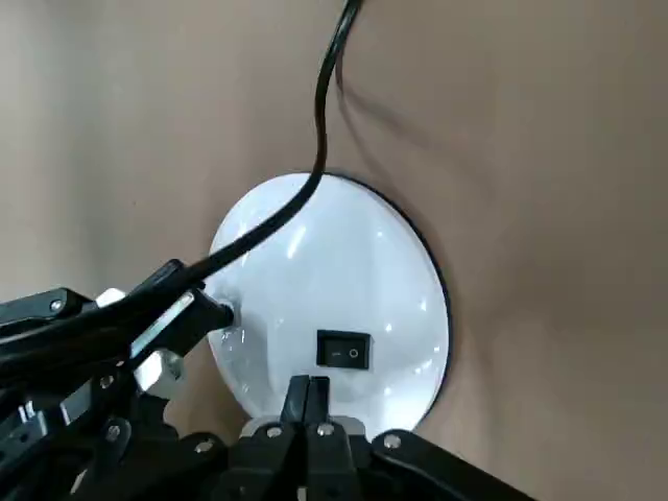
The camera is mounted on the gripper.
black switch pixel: [343, 352]
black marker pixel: no black marker in view
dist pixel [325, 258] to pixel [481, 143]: 0.080 m
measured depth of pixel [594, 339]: 0.138 m
